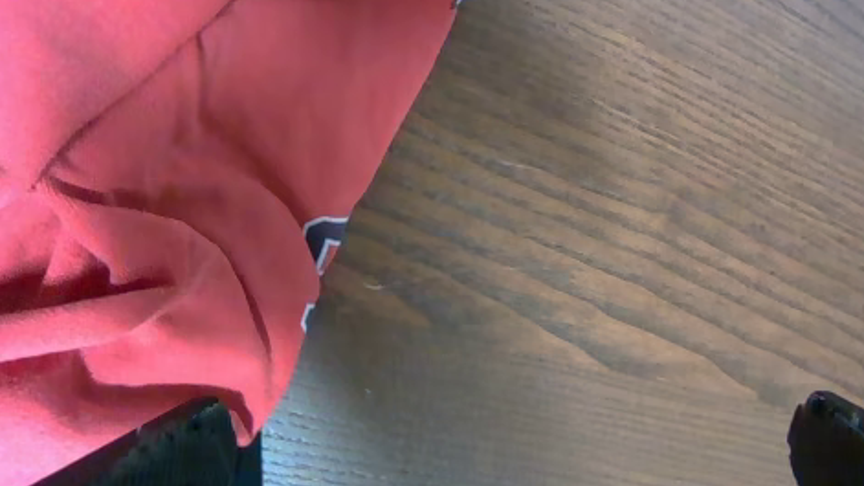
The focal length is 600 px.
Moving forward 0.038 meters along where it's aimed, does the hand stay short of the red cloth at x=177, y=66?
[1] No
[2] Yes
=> [2]
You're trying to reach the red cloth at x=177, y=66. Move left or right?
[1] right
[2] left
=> [2]
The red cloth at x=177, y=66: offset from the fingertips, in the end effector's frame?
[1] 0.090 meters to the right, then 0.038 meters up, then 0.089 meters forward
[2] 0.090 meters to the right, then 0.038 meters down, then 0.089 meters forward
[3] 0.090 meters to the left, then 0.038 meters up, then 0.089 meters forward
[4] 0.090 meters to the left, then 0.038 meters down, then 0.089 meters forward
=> [3]
